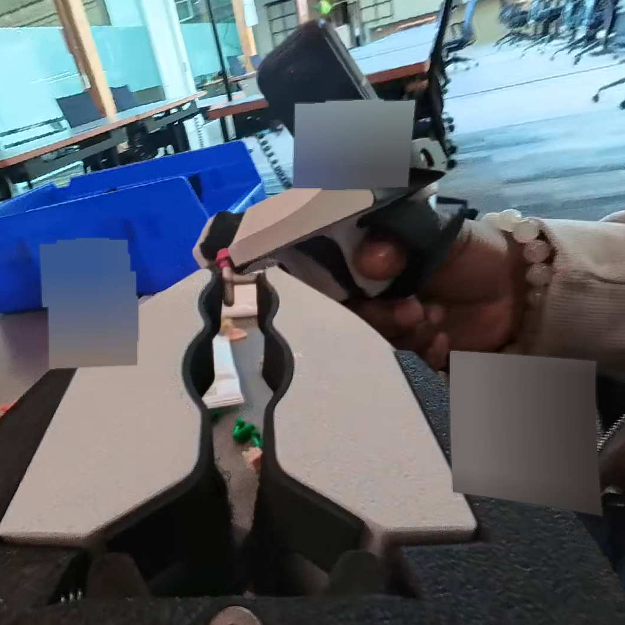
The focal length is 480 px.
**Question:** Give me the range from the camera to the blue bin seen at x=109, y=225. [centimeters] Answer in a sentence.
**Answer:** Looking through the camera, the blue bin seen at x=109, y=225 is about 40.1cm away.

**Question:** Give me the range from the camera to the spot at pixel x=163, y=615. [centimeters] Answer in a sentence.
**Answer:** Looking through the camera, the spot at pixel x=163, y=615 is about 5.0cm away.

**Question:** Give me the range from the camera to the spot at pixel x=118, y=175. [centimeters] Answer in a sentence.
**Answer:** Looking through the camera, the spot at pixel x=118, y=175 is about 58.4cm away.

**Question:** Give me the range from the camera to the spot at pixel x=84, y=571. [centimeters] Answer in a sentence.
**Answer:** Looking through the camera, the spot at pixel x=84, y=571 is about 5.7cm away.

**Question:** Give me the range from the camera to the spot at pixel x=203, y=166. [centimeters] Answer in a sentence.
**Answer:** Looking through the camera, the spot at pixel x=203, y=166 is about 57.2cm away.

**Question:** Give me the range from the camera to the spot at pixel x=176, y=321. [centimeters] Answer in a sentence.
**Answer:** Looking through the camera, the spot at pixel x=176, y=321 is about 10.1cm away.

